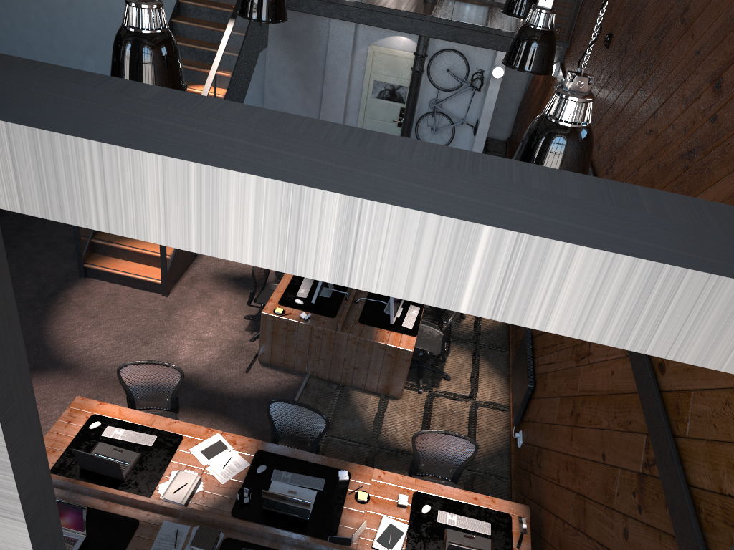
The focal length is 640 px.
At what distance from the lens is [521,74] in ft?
45.7

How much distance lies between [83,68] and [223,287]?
733 centimetres

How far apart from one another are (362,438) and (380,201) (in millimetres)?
6663

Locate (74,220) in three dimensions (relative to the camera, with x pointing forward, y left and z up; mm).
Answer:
(390, 179, 34)

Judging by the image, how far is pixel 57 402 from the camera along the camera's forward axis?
21.5 ft

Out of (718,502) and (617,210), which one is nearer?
(617,210)

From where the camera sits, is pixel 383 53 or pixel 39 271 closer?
pixel 39 271

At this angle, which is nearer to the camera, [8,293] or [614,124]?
[8,293]

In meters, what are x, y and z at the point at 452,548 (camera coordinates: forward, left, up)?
(4.75, -0.64, -2.04)

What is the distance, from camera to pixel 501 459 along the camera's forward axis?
22.3ft

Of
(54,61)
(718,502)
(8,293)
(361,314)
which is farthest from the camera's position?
(54,61)

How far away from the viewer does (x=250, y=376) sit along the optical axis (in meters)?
7.27

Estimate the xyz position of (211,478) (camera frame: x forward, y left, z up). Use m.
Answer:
(5.21, 1.28, -1.67)

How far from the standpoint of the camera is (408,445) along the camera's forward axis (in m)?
6.78

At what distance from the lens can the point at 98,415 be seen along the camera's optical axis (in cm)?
558

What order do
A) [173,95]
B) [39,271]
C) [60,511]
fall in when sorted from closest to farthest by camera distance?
[173,95]
[60,511]
[39,271]

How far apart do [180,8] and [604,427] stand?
27.2 feet

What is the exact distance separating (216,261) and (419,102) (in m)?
5.00

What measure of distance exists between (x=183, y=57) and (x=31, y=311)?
4.15m

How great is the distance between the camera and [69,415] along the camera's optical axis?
18.2 ft

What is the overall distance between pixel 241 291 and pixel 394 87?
5.31m

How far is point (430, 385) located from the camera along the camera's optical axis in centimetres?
759

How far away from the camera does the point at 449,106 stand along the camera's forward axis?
11.6m
